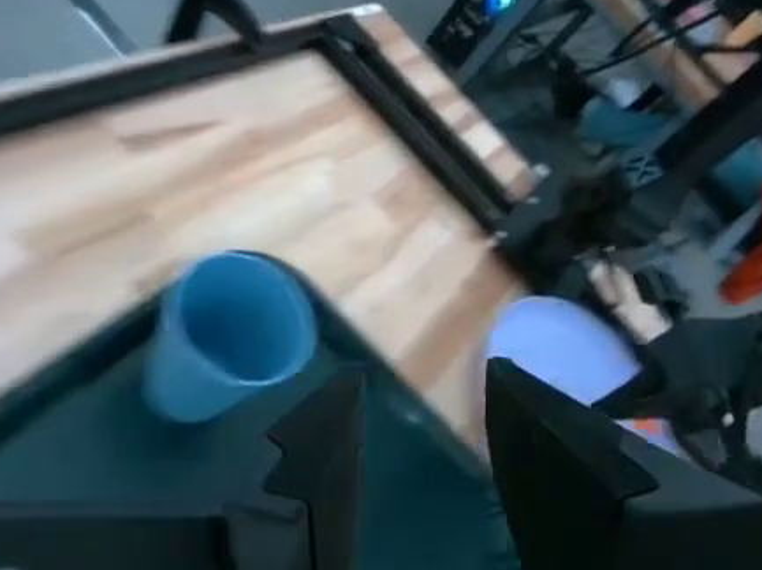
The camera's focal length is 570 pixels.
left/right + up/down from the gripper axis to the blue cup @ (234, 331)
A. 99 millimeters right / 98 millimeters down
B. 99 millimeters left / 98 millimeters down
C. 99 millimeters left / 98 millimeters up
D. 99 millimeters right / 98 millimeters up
B.
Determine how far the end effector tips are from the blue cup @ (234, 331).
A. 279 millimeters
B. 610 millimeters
A.
